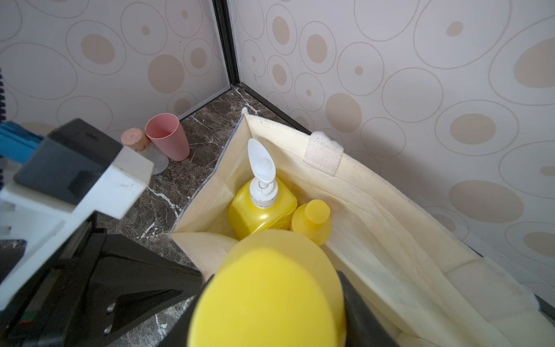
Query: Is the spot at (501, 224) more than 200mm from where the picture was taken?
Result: Yes
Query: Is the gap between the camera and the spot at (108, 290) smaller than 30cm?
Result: Yes
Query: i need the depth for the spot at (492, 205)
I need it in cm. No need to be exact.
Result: I'd estimate 38cm.
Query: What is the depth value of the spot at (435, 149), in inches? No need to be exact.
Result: 16in, roughly.
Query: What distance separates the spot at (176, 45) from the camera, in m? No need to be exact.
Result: The camera is 0.55m from the spot at (176, 45).
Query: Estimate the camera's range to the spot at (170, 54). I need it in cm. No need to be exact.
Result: 55cm or so.
